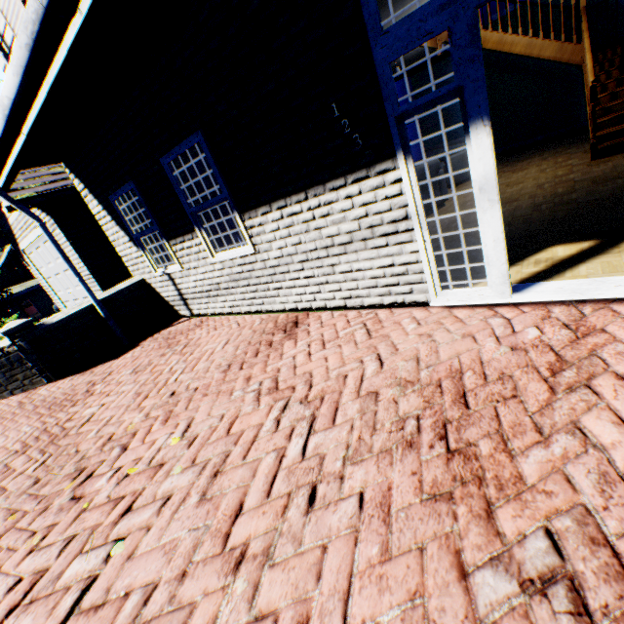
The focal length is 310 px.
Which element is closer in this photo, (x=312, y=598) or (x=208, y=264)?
(x=312, y=598)

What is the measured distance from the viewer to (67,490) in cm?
274

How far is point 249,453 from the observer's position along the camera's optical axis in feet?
7.88

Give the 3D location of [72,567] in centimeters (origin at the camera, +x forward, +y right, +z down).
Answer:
(203, -155, 166)

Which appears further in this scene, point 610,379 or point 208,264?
point 208,264

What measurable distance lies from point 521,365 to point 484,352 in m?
0.29

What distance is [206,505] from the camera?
211 cm

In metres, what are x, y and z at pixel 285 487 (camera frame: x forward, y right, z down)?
(2.03, -0.17, 1.14)

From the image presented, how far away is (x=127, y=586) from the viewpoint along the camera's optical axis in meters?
1.79

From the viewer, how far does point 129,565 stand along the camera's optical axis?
1.91 metres

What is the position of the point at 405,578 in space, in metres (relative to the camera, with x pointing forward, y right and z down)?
(1.39, 0.42, 1.19)

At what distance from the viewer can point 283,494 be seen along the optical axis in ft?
6.51

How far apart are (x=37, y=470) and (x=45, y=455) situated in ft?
0.77

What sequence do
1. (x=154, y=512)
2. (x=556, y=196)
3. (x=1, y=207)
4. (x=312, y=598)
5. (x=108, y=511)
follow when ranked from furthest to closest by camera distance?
(x=1, y=207)
(x=556, y=196)
(x=108, y=511)
(x=154, y=512)
(x=312, y=598)

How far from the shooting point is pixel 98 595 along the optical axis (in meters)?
1.80

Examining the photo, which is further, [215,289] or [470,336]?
[215,289]

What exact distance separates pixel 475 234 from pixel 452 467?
152 inches

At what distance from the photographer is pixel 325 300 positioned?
419cm

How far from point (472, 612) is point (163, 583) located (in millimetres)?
1581

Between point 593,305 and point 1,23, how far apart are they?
8.61 meters

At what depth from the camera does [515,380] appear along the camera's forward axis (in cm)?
217

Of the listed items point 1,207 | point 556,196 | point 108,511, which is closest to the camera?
point 108,511

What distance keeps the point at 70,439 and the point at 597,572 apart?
4.52 metres
